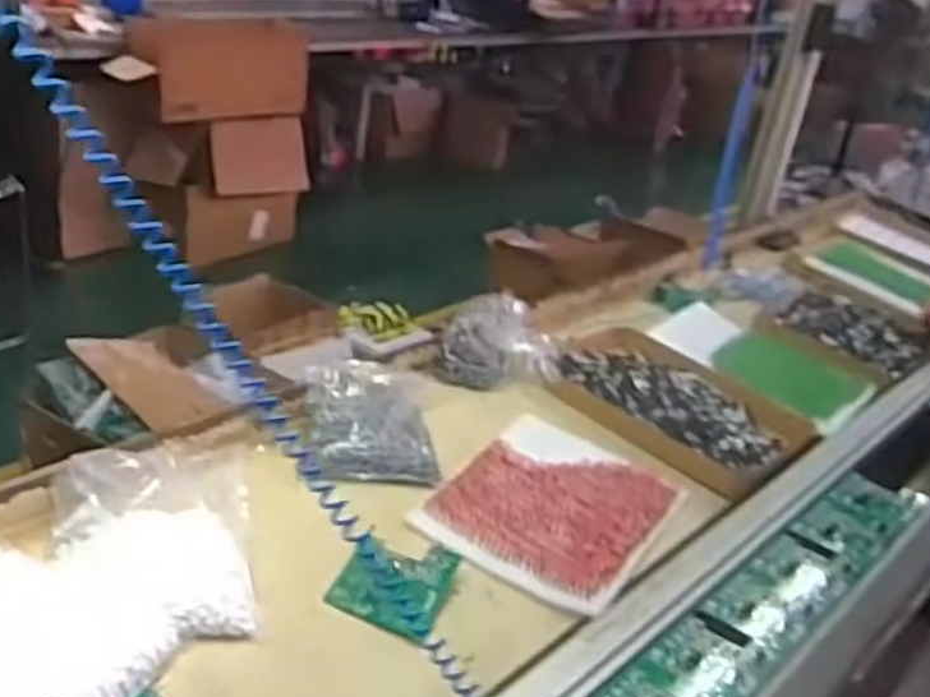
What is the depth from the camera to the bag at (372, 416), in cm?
111.0
